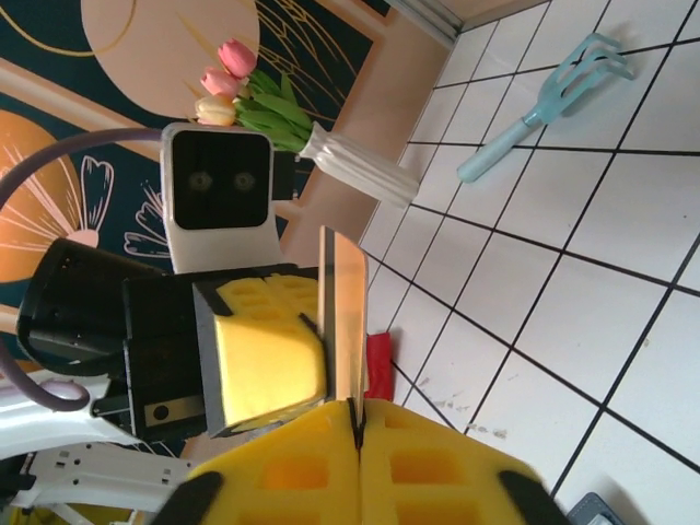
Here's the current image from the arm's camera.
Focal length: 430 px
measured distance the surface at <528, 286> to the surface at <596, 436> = 5.8 inches
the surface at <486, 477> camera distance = 2.4 inches
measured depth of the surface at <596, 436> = 12.3 inches
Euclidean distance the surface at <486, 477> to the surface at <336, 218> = 29.9 inches
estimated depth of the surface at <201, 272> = 7.3 inches
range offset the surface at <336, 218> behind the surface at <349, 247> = 28.3 inches
